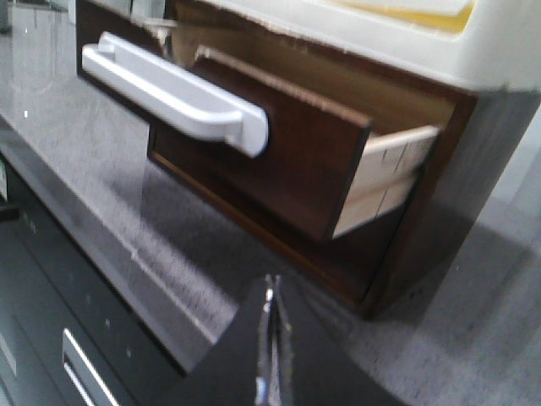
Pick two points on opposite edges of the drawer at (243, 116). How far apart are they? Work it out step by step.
True size ~ 26.4 cm
Edges: (82, 52), (414, 184)
Size in the image = sqrt((414 - 82)**2 + (184 - 52)**2) = 357 px
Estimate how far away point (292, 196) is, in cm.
25.2
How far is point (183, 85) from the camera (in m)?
0.29
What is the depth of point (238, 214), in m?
0.45
